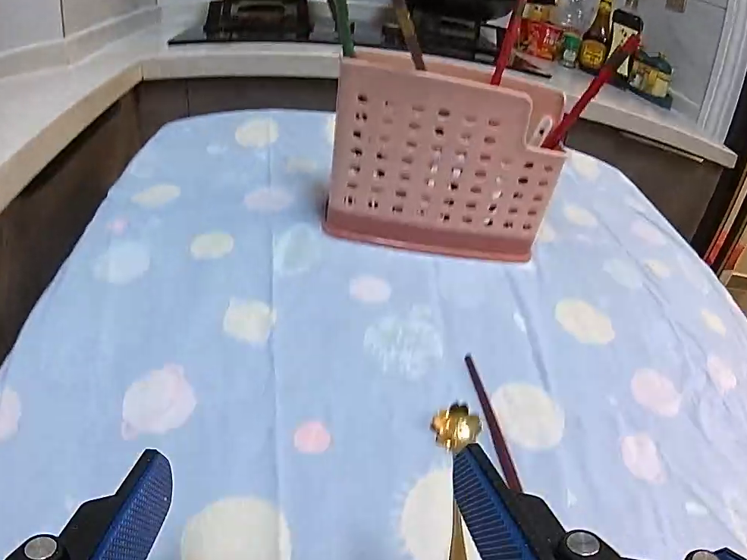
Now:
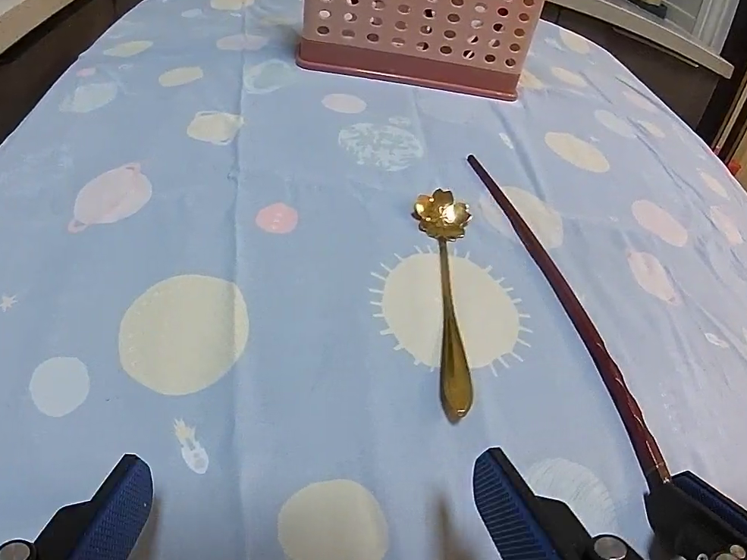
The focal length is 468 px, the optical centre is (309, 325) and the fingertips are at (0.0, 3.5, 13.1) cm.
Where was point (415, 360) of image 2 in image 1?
out of view
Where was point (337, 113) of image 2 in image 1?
[363, 304]
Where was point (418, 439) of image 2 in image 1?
out of view
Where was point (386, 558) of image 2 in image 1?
out of view
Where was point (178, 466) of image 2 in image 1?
out of view
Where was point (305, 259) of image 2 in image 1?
[337, 481]
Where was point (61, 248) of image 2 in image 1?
[113, 452]
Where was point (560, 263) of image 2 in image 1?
[557, 462]
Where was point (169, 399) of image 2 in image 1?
out of view
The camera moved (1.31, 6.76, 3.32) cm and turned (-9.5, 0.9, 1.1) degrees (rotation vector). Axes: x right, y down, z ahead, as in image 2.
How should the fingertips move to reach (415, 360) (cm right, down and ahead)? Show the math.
Match in image 1: out of view, so can't triangulate
Depth ≈ 17.1 cm
Right of the camera = (x - centre x) * depth / focal length = (415 - 309) * 17.1 / 468 = 3.9 cm
Down from the camera = (y - centre y) * depth / focal length = (360 - 325) * 17.1 / 468 = 1.3 cm
From the fingertips = (right, down, depth) - fingertips = (3.9, 1.3, 17.1) - (0.0, 3.5, 13.1) = (3.9, -2.2, 4.0) cm
Between the fingers? no
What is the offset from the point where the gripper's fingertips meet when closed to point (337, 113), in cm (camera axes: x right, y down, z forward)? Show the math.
Match in image 1: (363, 304)
Lens distortion: too large to triangulate
Depth ≈ 27.7 cm
Right of the camera ≈ 1.8 cm
Down from the camera ≈ -13.6 cm
From the fingertips = (right, down, depth) - fingertips = (1.8, -13.6, 27.7) - (0.0, 3.5, 13.1) = (1.8, -17.1, 14.6) cm
Between the fingers? no
